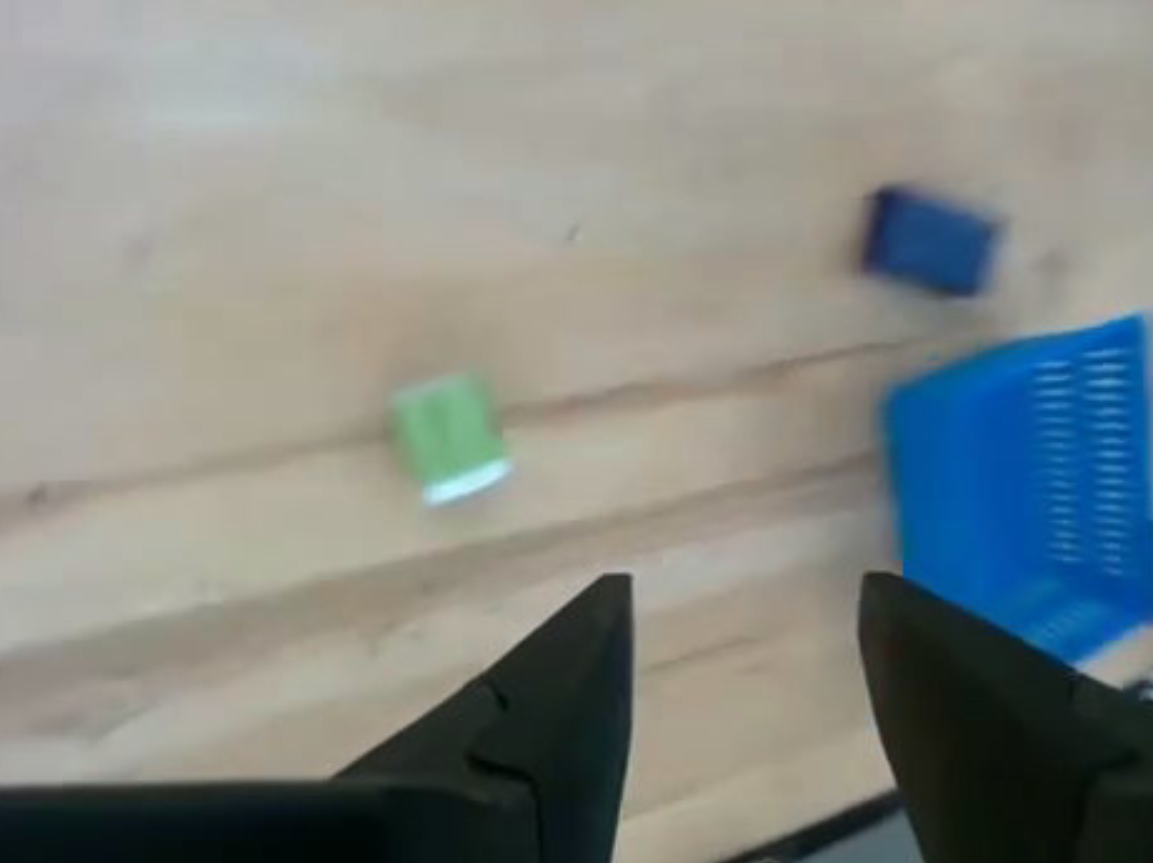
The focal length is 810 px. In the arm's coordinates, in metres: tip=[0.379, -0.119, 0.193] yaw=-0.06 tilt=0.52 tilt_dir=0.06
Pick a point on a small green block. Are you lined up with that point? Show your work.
Small green block: pixel (443, 411)
Where the gripper would land: (412, 370)
Offset right in the picture ≈ 0.003 m
Offset up in the picture ≈ -0.010 m
Picture right, in the arm's axes = (cos(yaw), sin(yaw)) = (cos(-0.06), sin(-0.06)) = (0.998, -0.060)
Picture up, in the arm's axes = (-sin(yaw), cos(yaw)) = (0.060, 0.998)
Move = offset right * picture right + offset up * picture up = 0.003 * (0.998, -0.060) + (-0.010) * (0.060, 0.998) = (0.002, -0.010) m
Goal = tip + move = (0.379, -0.119) + (0.002, -0.010) = (0.381, -0.129) m
Distance to move = sqrt(0.002^2 + (-0.010)^2) = 0.010 m
Lined up (within 0.02 m)? 0.010 < 0.02, so yes
